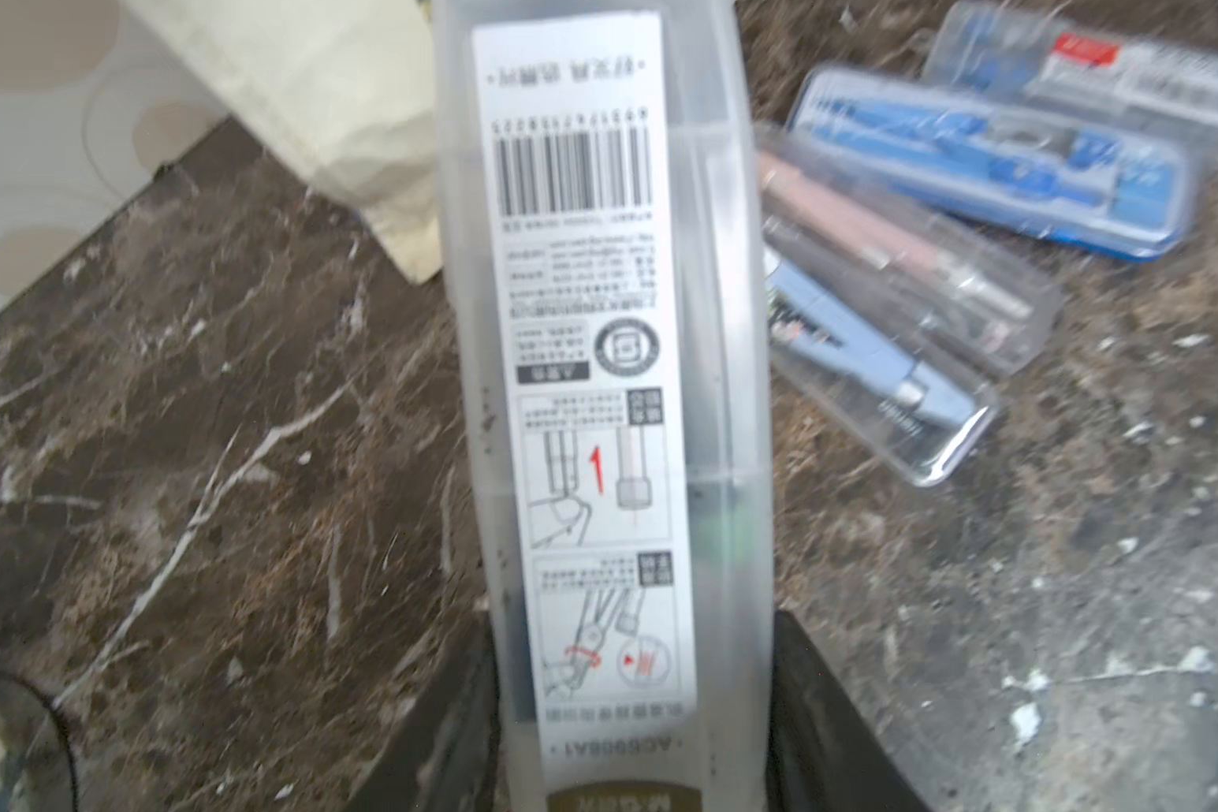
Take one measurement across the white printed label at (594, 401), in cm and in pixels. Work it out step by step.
Physical size: about 2.2 cm
Edge pixels: (508, 407), (681, 396)
Size in the image = sqrt((681 - 508)^2 + (407 - 396)^2) = 173 px
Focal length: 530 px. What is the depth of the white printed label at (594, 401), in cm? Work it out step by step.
Depth = focal length * physical size / size in the image = 530 * 2.2 / 173 = 6.7 cm
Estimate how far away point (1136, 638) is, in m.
0.174
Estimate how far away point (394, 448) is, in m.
0.241
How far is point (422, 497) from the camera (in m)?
0.231
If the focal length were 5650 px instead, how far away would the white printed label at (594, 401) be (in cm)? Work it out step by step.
Depth = focal length * physical size / size in the image = 5650 * 2.2 / 173 = 71.8 cm
